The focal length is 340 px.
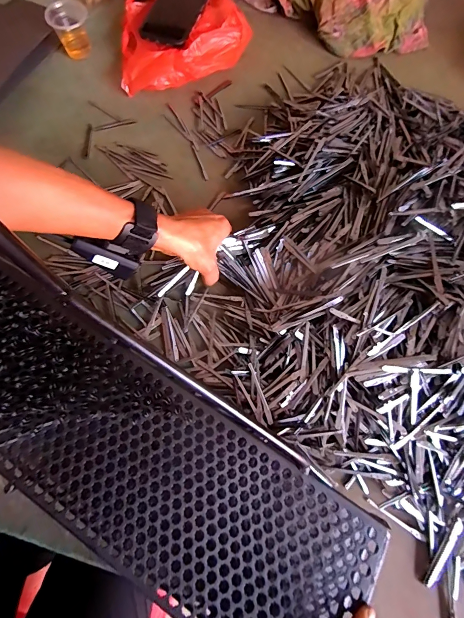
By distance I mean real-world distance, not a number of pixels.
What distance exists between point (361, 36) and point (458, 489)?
66.9cm

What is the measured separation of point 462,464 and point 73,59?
782 millimetres

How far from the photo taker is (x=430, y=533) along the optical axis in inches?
15.08

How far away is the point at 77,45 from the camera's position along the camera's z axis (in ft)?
1.68

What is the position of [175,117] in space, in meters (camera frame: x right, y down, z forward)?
(-0.092, -0.311, 0.504)

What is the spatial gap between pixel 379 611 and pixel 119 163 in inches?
23.93

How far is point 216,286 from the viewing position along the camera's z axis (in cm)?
44.1

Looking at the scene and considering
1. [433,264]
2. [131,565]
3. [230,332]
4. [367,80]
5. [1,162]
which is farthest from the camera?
[367,80]

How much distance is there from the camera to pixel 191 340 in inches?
16.54

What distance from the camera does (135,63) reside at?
48.5 cm

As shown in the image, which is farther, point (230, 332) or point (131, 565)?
point (230, 332)

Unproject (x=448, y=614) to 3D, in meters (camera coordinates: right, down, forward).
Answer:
(0.205, 0.286, 0.373)

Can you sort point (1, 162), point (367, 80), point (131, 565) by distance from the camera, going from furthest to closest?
point (367, 80) > point (131, 565) > point (1, 162)

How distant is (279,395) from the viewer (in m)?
0.39

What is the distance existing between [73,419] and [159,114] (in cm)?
45.3

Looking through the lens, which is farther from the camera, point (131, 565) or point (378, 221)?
point (378, 221)

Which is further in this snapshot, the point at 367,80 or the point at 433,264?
the point at 367,80

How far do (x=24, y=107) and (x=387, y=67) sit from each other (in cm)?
61.4

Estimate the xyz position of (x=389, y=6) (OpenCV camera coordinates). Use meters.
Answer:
(0.268, -0.516, 0.520)

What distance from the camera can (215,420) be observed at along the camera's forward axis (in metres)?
0.34

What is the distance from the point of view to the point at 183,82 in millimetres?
504

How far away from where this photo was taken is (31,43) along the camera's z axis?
1.607 ft

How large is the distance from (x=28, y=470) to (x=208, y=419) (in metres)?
0.16
